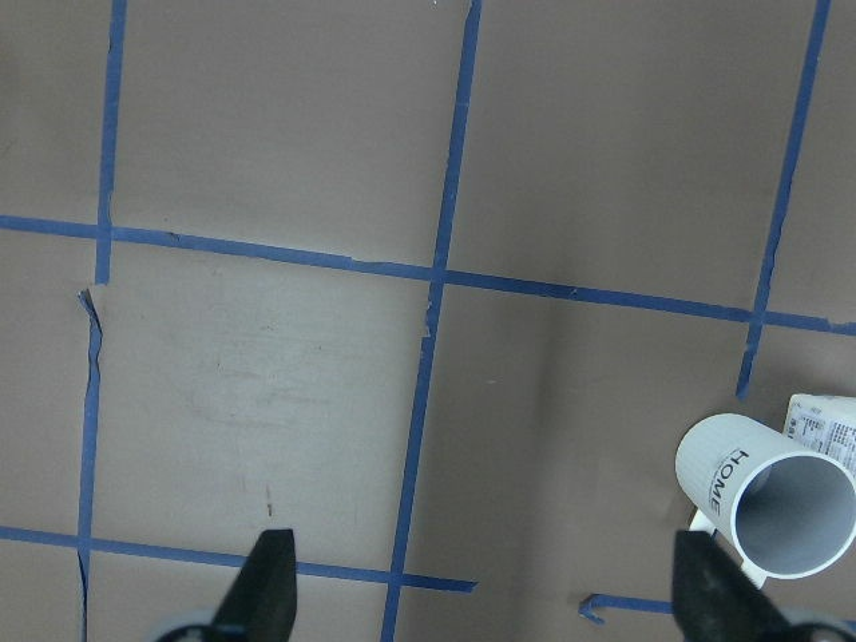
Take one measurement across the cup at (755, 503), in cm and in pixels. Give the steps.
Real size ≈ 7.5 cm
Edge pixels: (726, 538), (804, 447)
Size in the image = sqrt((804 - 726)^2 + (538 - 447)^2) = 120 px
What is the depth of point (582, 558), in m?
0.486
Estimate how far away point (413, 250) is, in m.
0.450
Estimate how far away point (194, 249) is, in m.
0.446
